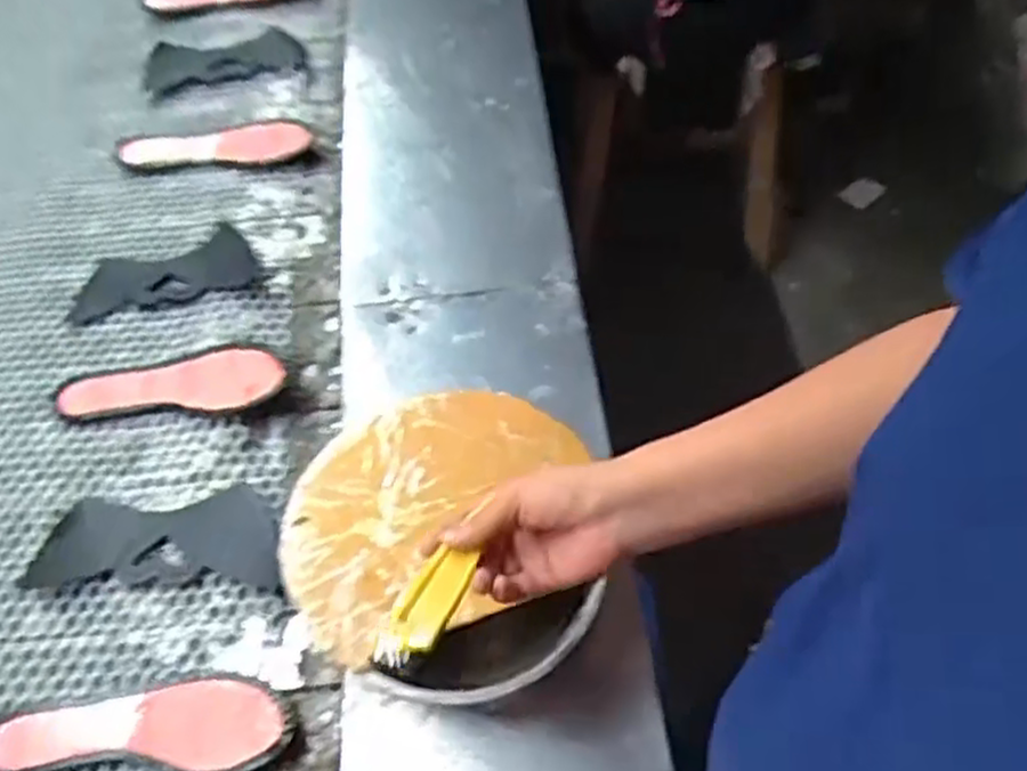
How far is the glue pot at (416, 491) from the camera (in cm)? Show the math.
Endpoints: (281, 579), (605, 581)
Physical size ≈ 25.6 cm
Size in the image = √((605 - 281)² + (581 - 579)²) = 324 px
Focal length ≈ 850 px
Depth = focal length · physical size / size in the image = 850 · 25.6 / 324 = 67.2 cm
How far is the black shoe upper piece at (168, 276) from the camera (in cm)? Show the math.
Endpoints: (66, 318), (265, 276)
Physical size ≈ 21.8 cm
Size in the image = √((265 - 66)² + (318 - 276)²) = 203 px
Depth = focal length · physical size / size in the image = 850 · 21.8 / 203 = 91.3 cm
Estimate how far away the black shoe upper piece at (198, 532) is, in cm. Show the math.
Endpoints: (19, 579), (279, 583)
Physical size ≈ 22.8 cm
Size in the image = √((279 - 19)² + (583 - 579)²) = 260 px
Depth = focal length · physical size / size in the image = 850 · 22.8 / 260 = 74.5 cm
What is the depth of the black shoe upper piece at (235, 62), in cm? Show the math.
Endpoints: (143, 78), (303, 45)
Physical size ≈ 21.9 cm
Size in the image = √((303 - 143)² + (78 - 45)²) = 163 px
Depth = focal length · physical size / size in the image = 850 · 21.9 / 163 = 114.2 cm
